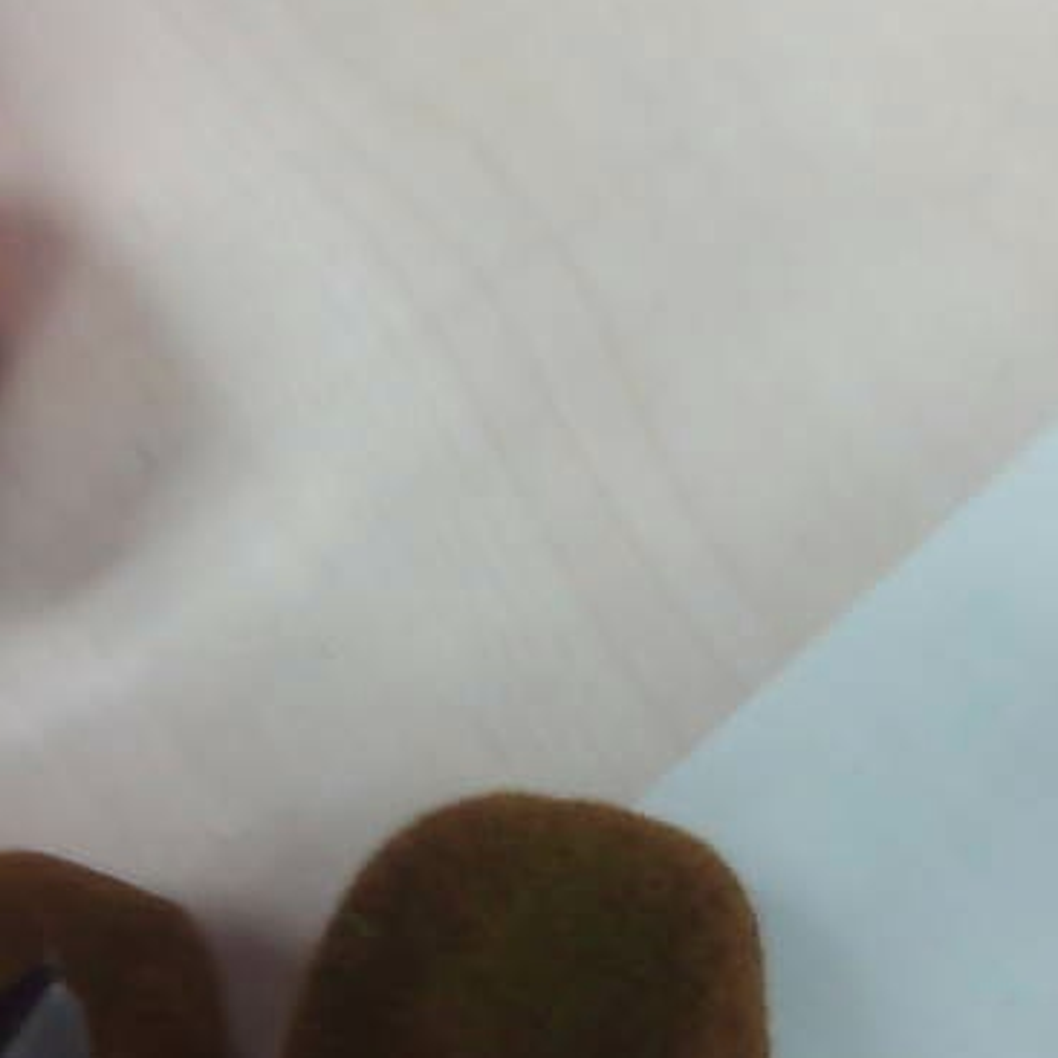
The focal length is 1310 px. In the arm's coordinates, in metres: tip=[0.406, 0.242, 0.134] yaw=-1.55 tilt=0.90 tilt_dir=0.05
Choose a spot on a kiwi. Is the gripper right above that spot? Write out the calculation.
Kiwi: pixel (533, 995)
Where the gripper would land: (649, 972)
Gap right in the image ≈ -0.012 m
Gap up in the image ≈ -0.003 m
Image right, in the arm's axes = (cos(yaw), sin(yaw)) = (cos(-1.55), sin(-1.55)) = (0.021, -1.000)
Image up, in the arm's axes = (-sin(yaw), cos(yaw)) = (1.000, 0.021)
Move = gap right · image right + gap up · image up = -0.012 · (0.021, -1.000) + (-0.003) · (1.000, 0.021) = (-0.003, 0.012) m
Goal = tip + move = (0.406, 0.242) + (-0.003, 0.012) = (0.403, 0.254) m
Length of the move = √((-0.003)² + 0.012²) = 0.012 m
Lined up (within 0.02 m)? 0.012 < 0.02, so yes
